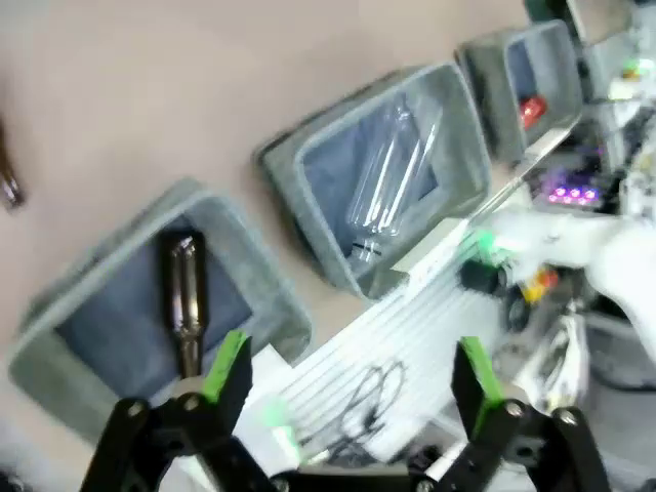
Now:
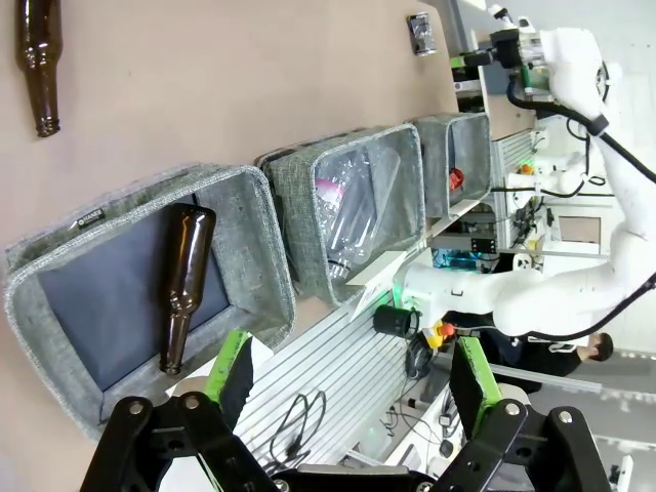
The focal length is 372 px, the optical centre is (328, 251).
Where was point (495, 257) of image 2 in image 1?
[609, 176]
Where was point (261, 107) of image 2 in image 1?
[248, 87]
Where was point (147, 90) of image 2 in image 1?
[105, 119]
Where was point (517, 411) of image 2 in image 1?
on the gripper
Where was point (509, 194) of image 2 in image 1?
[615, 105]
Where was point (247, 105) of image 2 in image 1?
[228, 91]
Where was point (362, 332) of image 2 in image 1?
[447, 290]
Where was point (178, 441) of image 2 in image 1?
on the gripper
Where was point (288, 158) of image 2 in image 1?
[280, 149]
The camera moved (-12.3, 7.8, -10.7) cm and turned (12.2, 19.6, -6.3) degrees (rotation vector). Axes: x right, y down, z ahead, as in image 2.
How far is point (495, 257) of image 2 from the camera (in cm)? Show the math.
In image 1: (609, 176)
Lens distortion: too large to triangulate
Estimated depth ≈ 196.4 cm
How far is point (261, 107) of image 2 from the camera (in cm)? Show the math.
In image 1: (248, 87)
Lens distortion: too large to triangulate
Estimated depth ≈ 50.0 cm
